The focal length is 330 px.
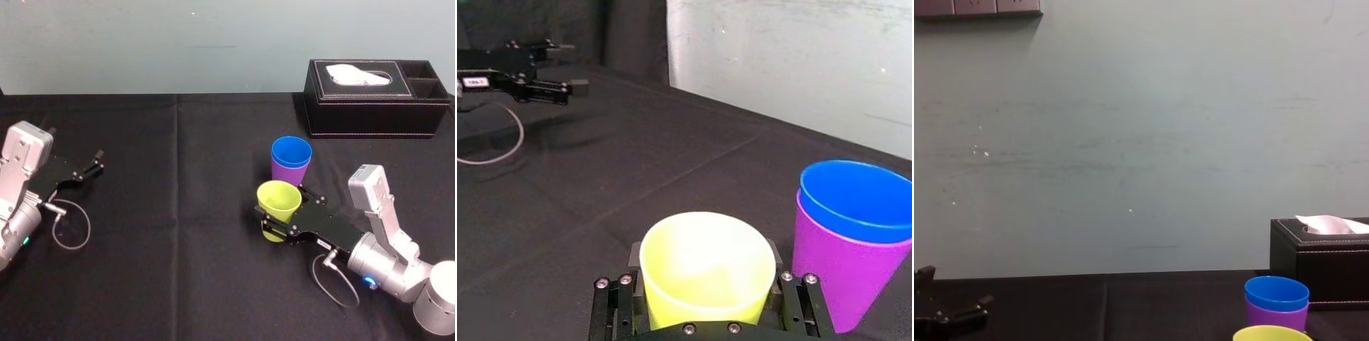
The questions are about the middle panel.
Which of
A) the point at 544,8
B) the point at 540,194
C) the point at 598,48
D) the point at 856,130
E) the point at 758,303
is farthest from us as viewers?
the point at 598,48

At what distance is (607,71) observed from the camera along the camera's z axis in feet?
2.565

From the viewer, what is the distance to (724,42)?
2.859 ft

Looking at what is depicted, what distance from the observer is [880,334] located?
201mm

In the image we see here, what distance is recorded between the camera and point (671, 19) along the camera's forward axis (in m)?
0.986

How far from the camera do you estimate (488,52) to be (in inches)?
13.93

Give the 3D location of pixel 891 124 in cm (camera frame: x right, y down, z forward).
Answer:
(39.6, -8.9, 63.7)

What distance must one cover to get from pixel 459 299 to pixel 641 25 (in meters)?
0.795

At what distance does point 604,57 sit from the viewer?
901mm

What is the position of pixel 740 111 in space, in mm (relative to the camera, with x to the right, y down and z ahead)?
(91, -96, 546)

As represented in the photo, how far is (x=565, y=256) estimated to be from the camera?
0.848ft

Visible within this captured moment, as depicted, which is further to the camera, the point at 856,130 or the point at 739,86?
the point at 739,86

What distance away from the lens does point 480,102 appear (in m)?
0.584

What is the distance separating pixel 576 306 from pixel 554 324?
0.058ft

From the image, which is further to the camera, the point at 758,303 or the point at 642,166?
the point at 642,166

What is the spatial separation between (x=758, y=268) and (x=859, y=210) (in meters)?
0.085

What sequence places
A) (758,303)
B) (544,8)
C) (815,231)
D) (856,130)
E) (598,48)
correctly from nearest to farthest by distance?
(758,303), (815,231), (856,130), (544,8), (598,48)

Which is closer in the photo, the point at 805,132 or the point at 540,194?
the point at 540,194

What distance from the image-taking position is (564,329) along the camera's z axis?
0.203 meters

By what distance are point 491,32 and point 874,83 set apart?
78.3cm

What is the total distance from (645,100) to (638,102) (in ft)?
0.065

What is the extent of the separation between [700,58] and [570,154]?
0.645 meters

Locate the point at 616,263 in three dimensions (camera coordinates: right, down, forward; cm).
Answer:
(-5.2, 7.1, 25.2)
